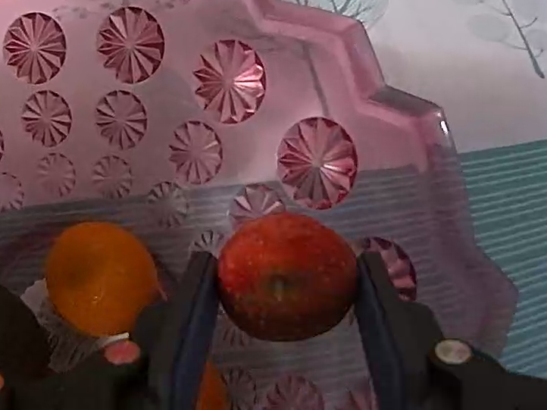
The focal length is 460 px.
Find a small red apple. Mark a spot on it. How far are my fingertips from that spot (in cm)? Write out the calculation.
Where the fingertips would meet: pixel (289, 270), depth ≈ 12.9 cm
Small red apple: pixel (288, 274), depth ≈ 10.4 cm
Forward = object depth - fingertip depth = 10.4 - 12.9 = -2.5 cm
Right of the fingertips ≈ 0.0 cm
Down from the fingertips ≈ -0.6 cm
Straight-line distance = sqrt(forward^2 + right^2 + down^2) = sqrt((-2.5)^2 + 0.0^2 + (-0.6)^2) = 2.6 cm
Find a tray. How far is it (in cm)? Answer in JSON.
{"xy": [360, 77], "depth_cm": 13.7}
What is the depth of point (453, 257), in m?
0.113
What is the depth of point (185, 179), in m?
0.173
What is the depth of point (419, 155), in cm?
12.6
